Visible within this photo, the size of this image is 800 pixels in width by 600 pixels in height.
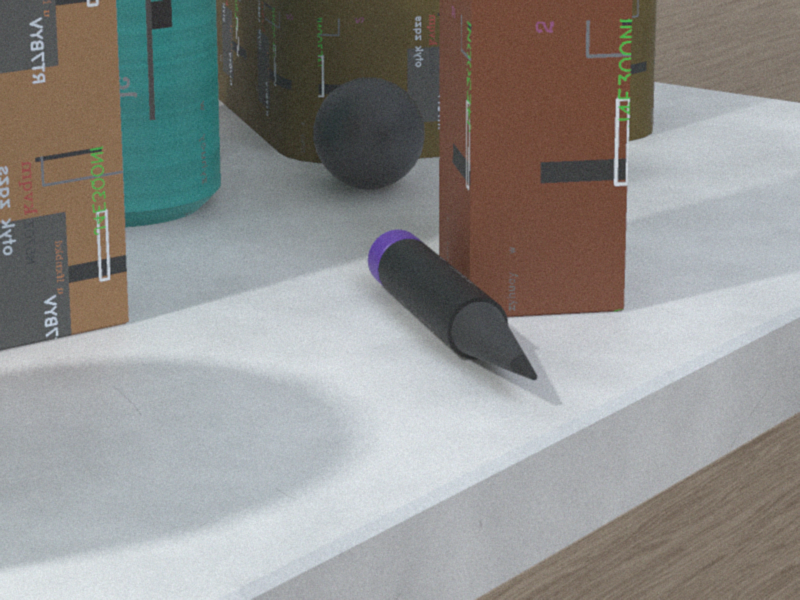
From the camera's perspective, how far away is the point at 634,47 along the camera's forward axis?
0.749 metres

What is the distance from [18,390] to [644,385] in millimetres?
143

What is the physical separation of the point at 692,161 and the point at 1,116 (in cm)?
26.6

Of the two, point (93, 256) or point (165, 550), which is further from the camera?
point (93, 256)

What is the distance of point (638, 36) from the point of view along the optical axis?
750mm

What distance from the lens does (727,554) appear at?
79.60 inches

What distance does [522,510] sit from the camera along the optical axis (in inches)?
19.52

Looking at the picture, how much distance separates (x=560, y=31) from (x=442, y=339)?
7.9cm

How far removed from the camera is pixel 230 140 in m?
0.761

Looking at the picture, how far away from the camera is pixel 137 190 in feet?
2.139

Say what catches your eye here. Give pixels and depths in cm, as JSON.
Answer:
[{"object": "marker", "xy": [446, 301], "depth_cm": 54.9}]

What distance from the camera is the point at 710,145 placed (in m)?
0.752

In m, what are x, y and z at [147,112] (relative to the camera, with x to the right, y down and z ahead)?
(-0.070, -0.052, 0.647)

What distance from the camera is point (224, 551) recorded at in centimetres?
44.1

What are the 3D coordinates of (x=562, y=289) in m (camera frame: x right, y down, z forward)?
(0.040, -0.003, 0.578)

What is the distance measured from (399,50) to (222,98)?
110 millimetres

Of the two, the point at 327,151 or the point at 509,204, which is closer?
the point at 509,204

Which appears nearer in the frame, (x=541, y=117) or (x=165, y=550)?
(x=165, y=550)
